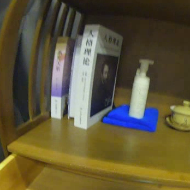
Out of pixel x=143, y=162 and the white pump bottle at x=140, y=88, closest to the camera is pixel x=143, y=162.
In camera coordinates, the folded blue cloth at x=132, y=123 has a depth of 0.430 metres.
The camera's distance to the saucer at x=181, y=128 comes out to 0.417 metres.
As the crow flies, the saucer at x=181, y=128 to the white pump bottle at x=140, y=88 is 0.164 metres.
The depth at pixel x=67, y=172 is 0.398 metres.
